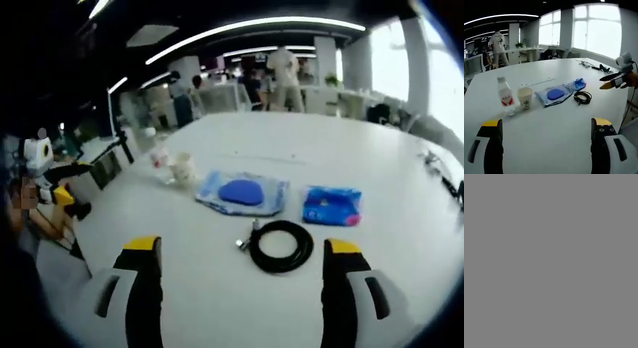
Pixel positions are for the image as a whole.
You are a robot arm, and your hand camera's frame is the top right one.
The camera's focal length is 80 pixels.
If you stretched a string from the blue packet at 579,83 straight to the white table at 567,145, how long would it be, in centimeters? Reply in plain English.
Around 44.6 centimeters, point to point.
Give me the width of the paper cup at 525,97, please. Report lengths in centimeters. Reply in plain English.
It measures about 6.0 centimeters.
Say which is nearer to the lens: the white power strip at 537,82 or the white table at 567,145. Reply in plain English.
I'd say the white table.
